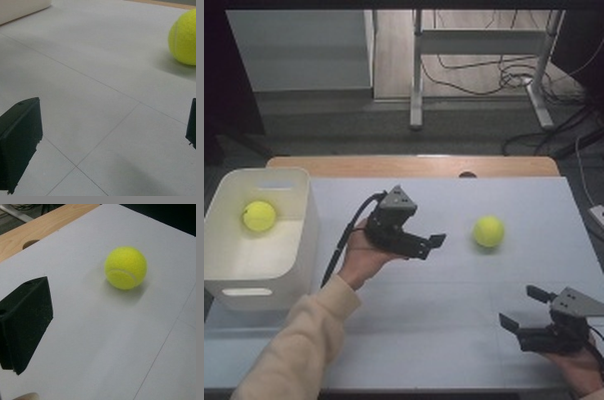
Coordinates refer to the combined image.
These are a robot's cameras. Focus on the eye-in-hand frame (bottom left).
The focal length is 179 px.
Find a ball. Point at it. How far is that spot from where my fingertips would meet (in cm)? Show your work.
Where the fingertips would meet: at (123, 293), depth ≈ 10.8 cm
Ball: at (125, 268), depth ≈ 25.2 cm
Forward = object depth - fingertip depth = 25.2 - 10.8 = 14.4 cm
Right of the fingertips ≈ 1.0 cm
Down from the fingertips ≈ -4.3 cm
Distance = sqrt(forward^2 + right^2 + down^2) = sqrt(14.4^2 + 1.0^2 + (-4.3)^2) = 15.1 cm
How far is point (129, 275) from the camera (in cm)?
25.6
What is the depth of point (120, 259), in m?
0.253
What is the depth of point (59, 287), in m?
0.287
